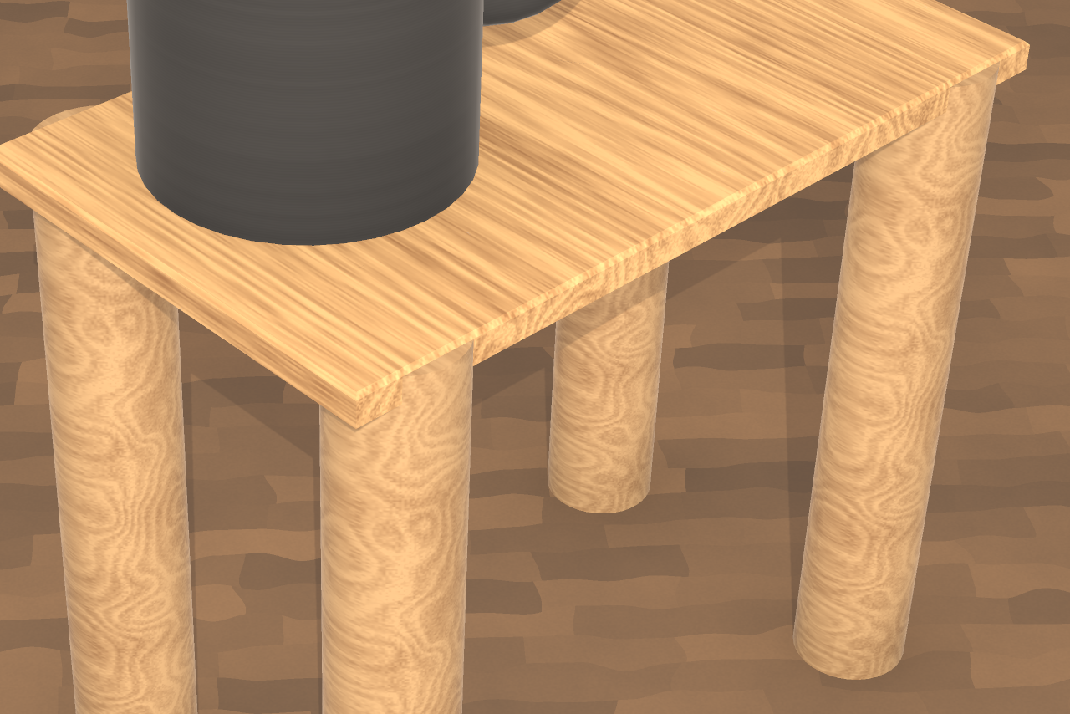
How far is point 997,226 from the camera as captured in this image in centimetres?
81.7

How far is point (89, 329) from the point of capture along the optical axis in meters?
0.52

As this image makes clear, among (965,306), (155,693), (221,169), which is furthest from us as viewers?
(965,306)

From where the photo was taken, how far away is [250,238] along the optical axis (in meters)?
0.48

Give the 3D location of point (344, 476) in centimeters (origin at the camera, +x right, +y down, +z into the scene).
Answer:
(-3.4, 2.2, 47.1)

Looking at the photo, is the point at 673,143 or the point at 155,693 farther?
the point at 155,693

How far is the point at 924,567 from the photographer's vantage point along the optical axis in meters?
0.68

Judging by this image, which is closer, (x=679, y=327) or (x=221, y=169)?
(x=221, y=169)

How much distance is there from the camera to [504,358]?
748 mm

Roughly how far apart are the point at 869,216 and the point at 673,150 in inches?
2.75

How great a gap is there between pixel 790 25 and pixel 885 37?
2.1 centimetres

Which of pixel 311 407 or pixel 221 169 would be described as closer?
pixel 221 169

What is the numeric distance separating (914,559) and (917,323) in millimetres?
74

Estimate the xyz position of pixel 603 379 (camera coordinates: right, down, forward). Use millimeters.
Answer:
(17, 6, 667)

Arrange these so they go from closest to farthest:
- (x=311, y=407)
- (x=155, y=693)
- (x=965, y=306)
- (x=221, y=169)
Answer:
(x=221, y=169) → (x=155, y=693) → (x=311, y=407) → (x=965, y=306)

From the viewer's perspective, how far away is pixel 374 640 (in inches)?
19.31

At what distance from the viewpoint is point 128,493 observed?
1.802 ft

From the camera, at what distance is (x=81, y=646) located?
579mm

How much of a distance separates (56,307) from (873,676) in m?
0.23

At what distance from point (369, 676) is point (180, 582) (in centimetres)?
9.1

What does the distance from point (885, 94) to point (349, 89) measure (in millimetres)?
129

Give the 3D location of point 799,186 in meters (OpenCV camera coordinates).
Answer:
(0.053, -0.034, 0.520)

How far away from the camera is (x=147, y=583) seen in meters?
0.56
